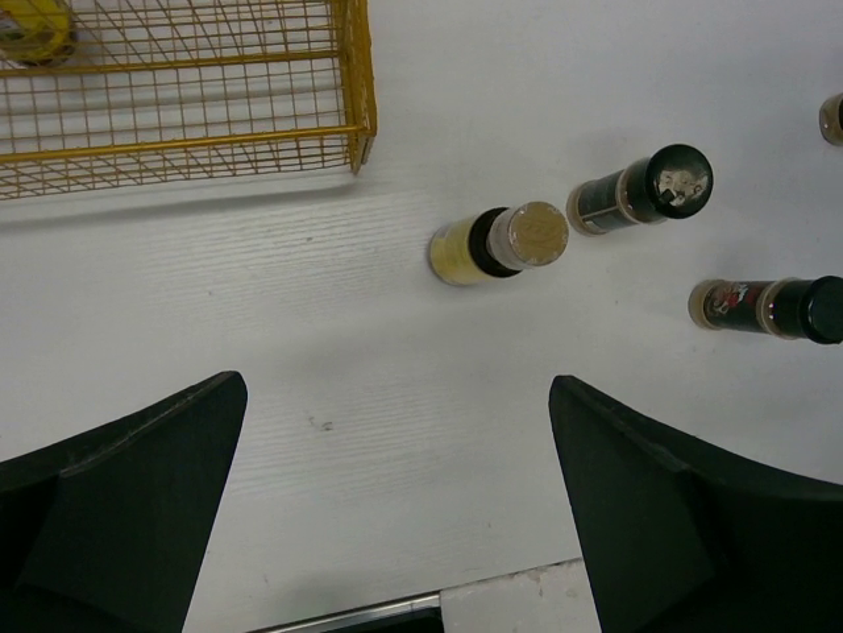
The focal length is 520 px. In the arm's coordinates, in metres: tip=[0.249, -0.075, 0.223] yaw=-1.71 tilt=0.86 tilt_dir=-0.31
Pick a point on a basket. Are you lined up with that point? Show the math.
Basket: at (156, 91)
Going straight down, the gripper lands at: (351, 336)
Offset right in the image ≈ -0.124 m
Offset up in the image ≈ 0.157 m
Image right, in the arm's axes = (cos(yaw), sin(yaw)) = (cos(-1.71), sin(-1.71)) = (-0.139, -0.990)
Image up, in the arm's axes = (-sin(yaw), cos(yaw)) = (0.990, -0.139)
Move = offset right × image right + offset up × image up = -0.124 × (-0.139, -0.990) + 0.157 × (0.990, -0.139) = (0.173, 0.101) m
Goal = tip + move = (0.249, -0.075) + (0.173, 0.101) = (0.422, 0.026) m
Distance to move = √(0.173² + 0.101²) = 0.200 m
Lined up (within 0.02 m)? 0.200 ≥ 0.02, so no
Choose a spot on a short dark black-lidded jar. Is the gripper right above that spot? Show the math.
Short dark black-lidded jar: at (668, 185)
Going straight down, the gripper lands at: (351, 336)
Offset right in the image ≈ 0.165 m
Offset up in the image ≈ 0.087 m
Image right, in the arm's axes = (cos(yaw), sin(yaw)) = (cos(-1.71), sin(-1.71)) = (-0.139, -0.990)
Image up, in the arm's axes = (-sin(yaw), cos(yaw)) = (0.990, -0.139)
Move = offset right × image right + offset up × image up = 0.165 × (-0.139, -0.990) + 0.087 × (0.990, -0.139) = (0.063, -0.175) m
Goal = tip + move = (0.249, -0.075) + (0.063, -0.175) = (0.312, -0.250) m
Distance to move = √(0.063² + (-0.175)²) = 0.186 m
Lined up (within 0.02 m)? 0.186 ≥ 0.02, so no
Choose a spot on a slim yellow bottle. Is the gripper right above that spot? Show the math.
Slim yellow bottle: at (36, 27)
Going straight down, the gripper lands at: (351, 336)
Offset right in the image ≈ -0.160 m
Offset up in the image ≈ 0.159 m
Image right, in the arm's axes = (cos(yaw), sin(yaw)) = (cos(-1.71), sin(-1.71)) = (-0.139, -0.990)
Image up, in the arm's axes = (-sin(yaw), cos(yaw)) = (0.990, -0.139)
Move = offset right × image right + offset up × image up = -0.160 × (-0.139, -0.990) + 0.159 × (0.990, -0.139) = (0.180, 0.136) m
Goal = tip + move = (0.249, -0.075) + (0.180, 0.136) = (0.429, 0.061) m
Distance to move = √(0.180² + 0.136²) = 0.226 m
Lined up (within 0.02 m)? 0.226 ≥ 0.02, so no
